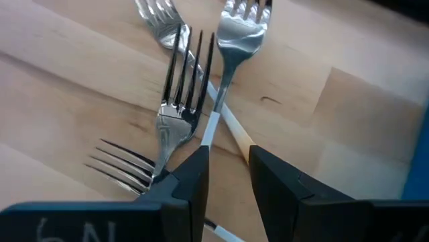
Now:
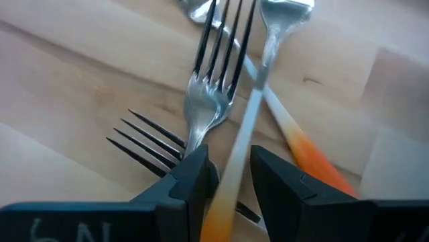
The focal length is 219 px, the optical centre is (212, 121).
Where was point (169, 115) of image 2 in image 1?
[141, 133]
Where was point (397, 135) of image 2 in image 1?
[343, 149]
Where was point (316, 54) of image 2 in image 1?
[273, 75]
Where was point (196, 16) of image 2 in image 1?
[164, 41]
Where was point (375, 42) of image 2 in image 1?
[329, 62]
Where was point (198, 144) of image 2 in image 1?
[166, 158]
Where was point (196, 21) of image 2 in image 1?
[165, 46]
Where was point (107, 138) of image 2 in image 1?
[88, 152]
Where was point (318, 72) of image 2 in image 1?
[274, 92]
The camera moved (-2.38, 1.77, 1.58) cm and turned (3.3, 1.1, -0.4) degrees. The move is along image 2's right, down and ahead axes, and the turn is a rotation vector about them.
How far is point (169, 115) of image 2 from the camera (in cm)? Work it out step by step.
Same point in image 1: (141, 133)
Lens distortion: small
With the camera's turn undone = (141, 133) rotated by (-3.3, -1.1, 0.4) degrees = (136, 145)
Parallax in x = 136 - 169 = -33 px
Pixels from centre = 136 - 212 = -76 px
Depth = (focal length * move right - pixels from centre * move ahead) / parallax = (219 * (-2.38) - (-76) * 1.58) / (-33) = (-521.22 - (-120.08)) / (-33) = -401.14 / (-33) = 12.2 cm
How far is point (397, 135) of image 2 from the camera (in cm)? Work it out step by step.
Same point in image 1: (343, 149)
Lens distortion: small
With the camera's turn undone = (343, 149) rotated by (-3.3, -1.1, 0.4) degrees = (338, 162)
Parallax in x = 338 - 397 = -59 px
Pixels from centre = 338 - 212 = 126 px
Depth = (focal length * move right - pixels from centre * move ahead) / parallax = (219 * (-2.38) - 126 * 1.58) / (-59) = (-521.22 - 199.08) / (-59) = -720.3 / (-59) = 12.2 cm
